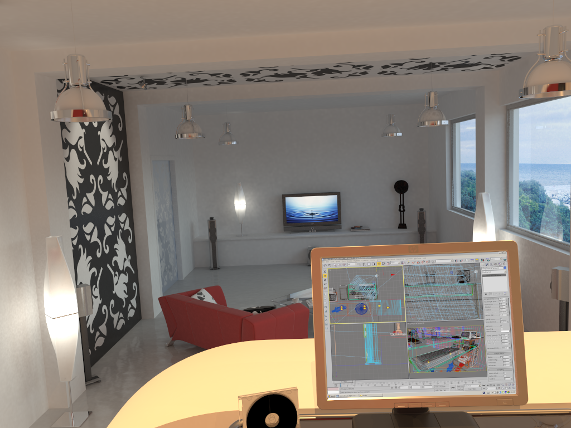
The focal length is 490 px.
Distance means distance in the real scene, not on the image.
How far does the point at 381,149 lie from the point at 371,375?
1080 centimetres

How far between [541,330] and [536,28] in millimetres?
3657

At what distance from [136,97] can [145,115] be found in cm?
41

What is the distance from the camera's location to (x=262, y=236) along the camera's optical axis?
11391 mm

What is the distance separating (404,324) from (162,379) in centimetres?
98

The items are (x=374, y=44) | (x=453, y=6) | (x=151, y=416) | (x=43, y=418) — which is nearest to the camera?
(x=151, y=416)

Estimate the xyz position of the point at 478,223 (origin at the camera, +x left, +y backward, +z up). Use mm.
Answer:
(-2712, -6962, -130)

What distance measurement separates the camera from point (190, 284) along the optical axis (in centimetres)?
983

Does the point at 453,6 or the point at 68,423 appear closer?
the point at 453,6

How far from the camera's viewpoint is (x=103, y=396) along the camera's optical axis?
519cm

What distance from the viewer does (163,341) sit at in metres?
6.71

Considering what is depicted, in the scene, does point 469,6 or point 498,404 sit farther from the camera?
point 469,6

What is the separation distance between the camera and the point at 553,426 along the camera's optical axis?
3.81 feet

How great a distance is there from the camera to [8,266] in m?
4.42

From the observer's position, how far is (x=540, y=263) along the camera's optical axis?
6065 mm

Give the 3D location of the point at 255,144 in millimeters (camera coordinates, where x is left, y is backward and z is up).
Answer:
(703, -11652, 1649)

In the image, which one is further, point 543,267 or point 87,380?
point 543,267

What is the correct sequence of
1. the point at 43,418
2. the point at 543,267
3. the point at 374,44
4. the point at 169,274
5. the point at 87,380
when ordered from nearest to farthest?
the point at 374,44 < the point at 43,418 < the point at 87,380 < the point at 543,267 < the point at 169,274

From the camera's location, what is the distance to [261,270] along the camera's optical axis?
10.8 metres

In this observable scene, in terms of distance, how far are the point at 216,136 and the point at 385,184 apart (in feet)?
13.6

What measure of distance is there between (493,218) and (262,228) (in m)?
6.02

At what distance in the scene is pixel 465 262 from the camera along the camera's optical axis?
3.61ft

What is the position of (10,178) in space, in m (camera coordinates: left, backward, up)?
(2.51, -4.51, 0.33)
